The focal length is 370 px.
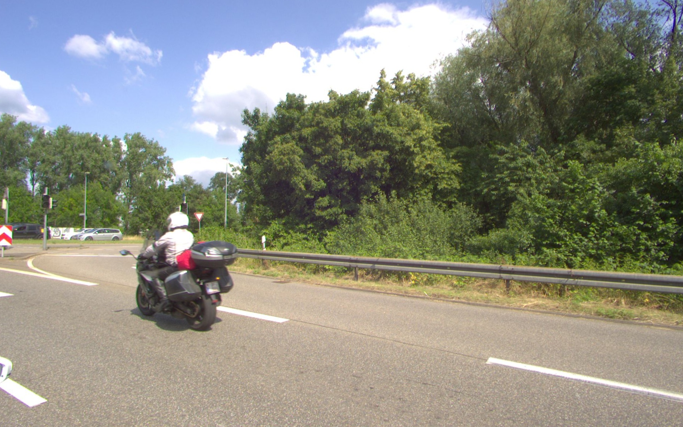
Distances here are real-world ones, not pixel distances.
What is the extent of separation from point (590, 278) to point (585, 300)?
66 centimetres

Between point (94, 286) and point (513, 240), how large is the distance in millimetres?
12477

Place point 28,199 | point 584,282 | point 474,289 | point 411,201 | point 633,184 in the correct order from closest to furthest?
point 584,282
point 474,289
point 633,184
point 411,201
point 28,199

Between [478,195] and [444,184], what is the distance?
591 centimetres

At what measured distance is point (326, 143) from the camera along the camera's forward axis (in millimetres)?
22837

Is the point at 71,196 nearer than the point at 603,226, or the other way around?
the point at 603,226

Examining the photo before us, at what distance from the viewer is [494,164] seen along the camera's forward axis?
2633 cm

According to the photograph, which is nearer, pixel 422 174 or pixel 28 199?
pixel 422 174

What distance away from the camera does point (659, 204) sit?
952 cm

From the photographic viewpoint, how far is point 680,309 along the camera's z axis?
712 cm

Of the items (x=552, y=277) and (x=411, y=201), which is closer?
(x=552, y=277)

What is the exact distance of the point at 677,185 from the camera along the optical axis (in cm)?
959

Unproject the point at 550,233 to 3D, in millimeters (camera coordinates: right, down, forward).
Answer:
(6127, 576, 10818)

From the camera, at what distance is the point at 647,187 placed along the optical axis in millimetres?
9907

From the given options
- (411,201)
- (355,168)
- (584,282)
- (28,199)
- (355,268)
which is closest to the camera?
(584,282)

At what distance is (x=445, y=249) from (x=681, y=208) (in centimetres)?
866

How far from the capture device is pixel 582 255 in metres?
9.91

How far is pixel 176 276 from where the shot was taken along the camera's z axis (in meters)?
5.23

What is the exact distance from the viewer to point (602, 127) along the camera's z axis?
787 inches

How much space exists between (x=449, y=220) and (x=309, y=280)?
49.2ft

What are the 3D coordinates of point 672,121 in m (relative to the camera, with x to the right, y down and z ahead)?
(12.09, -3.22, 13.63)

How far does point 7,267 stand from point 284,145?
15.3 meters

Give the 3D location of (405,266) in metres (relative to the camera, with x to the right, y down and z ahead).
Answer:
(1.64, 1.31, 9.43)
